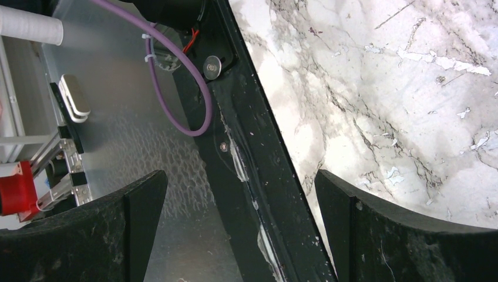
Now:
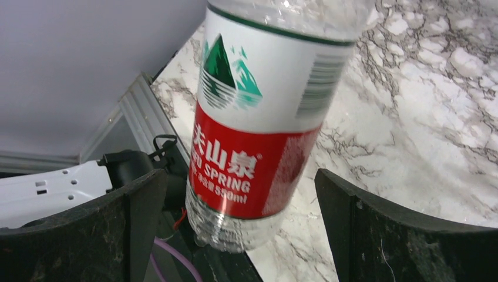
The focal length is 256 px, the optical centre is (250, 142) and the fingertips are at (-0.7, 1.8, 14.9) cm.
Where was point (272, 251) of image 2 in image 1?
[299, 94]
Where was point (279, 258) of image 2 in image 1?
[306, 104]
